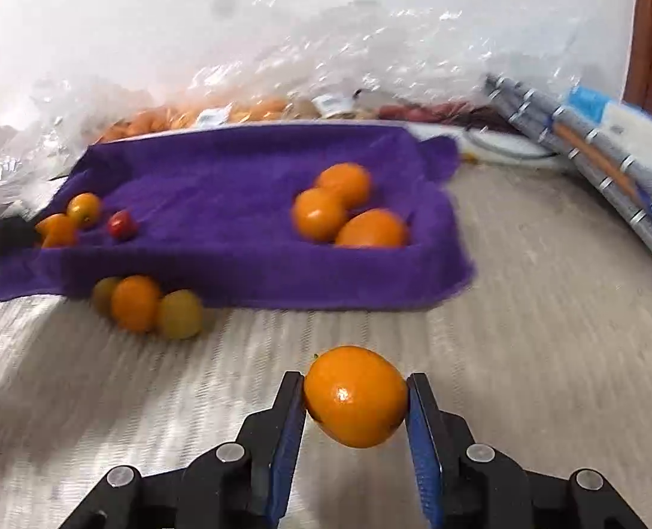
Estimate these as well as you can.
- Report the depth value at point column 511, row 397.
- Looking through the camera, point column 511, row 397 is about 152 mm away.
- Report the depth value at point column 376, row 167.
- Looking through the camera, point column 376, row 167 is about 312 mm away.
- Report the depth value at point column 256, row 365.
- Looking through the camera, point column 256, row 365 is about 179 mm away.
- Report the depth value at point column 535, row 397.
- Looking through the camera, point column 535, row 397 is about 149 mm away.
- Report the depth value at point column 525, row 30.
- Looking through the camera, point column 525, row 30 is about 391 mm away.
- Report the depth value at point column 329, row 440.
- Looking through the camera, point column 329, row 440 is about 145 mm away.
